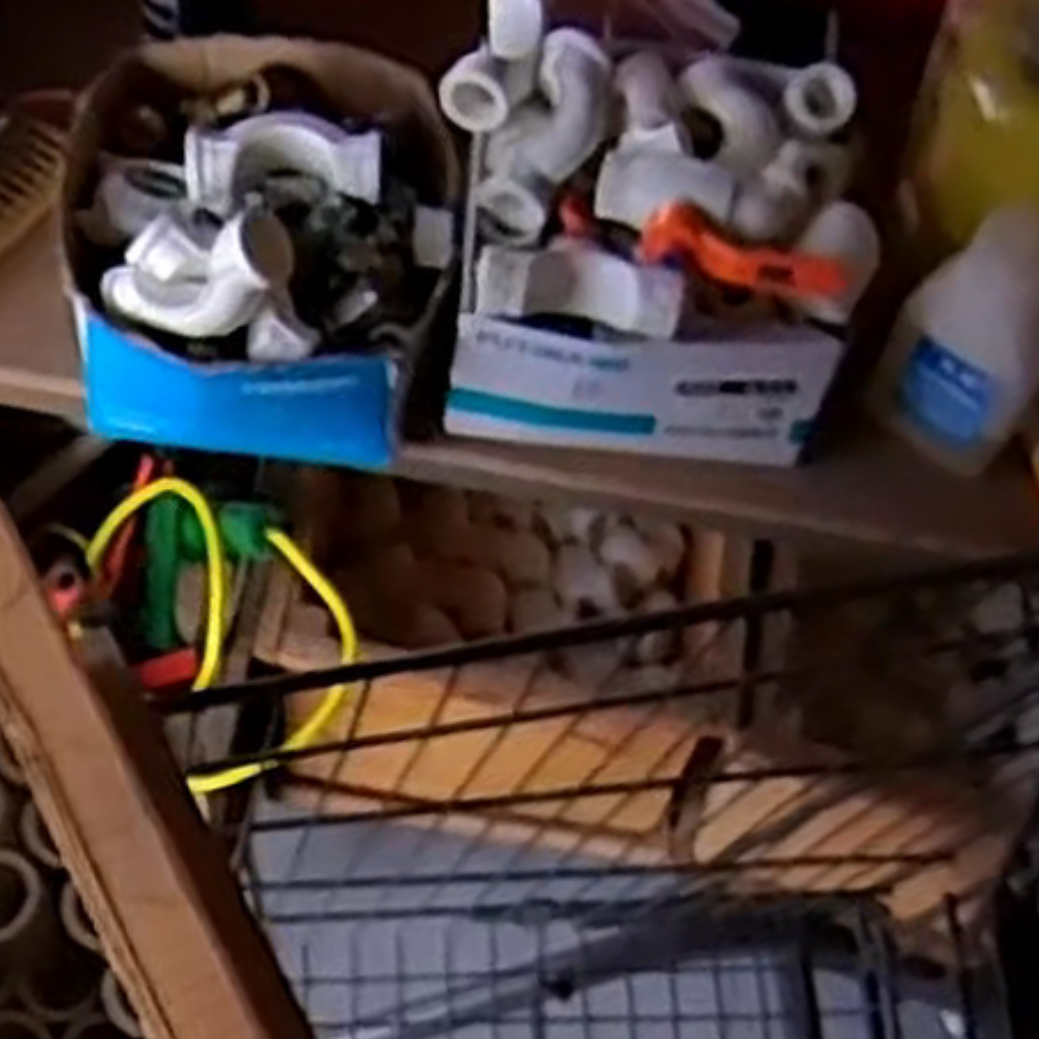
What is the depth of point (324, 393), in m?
0.852
